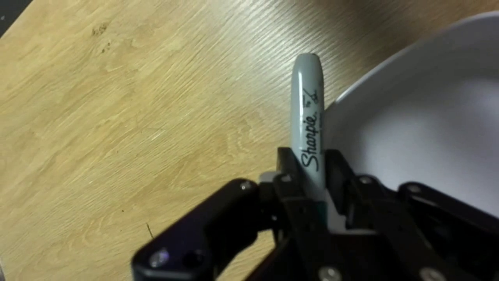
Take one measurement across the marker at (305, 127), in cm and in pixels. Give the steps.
True size ~ 1.7 cm
Edges: (291, 127), (322, 127)
Apparent size = 322 - 291 = 31 px
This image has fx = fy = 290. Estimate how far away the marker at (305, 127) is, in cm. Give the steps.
Depth = focal length * true size / apparent size = 290 * 1.7 / 31 = 15.9 cm
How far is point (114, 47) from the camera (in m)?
0.354
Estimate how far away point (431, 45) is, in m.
0.177
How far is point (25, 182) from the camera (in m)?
0.424
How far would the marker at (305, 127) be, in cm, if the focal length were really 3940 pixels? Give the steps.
Depth = focal length * true size / apparent size = 3940 * 1.7 / 31 = 216.1 cm
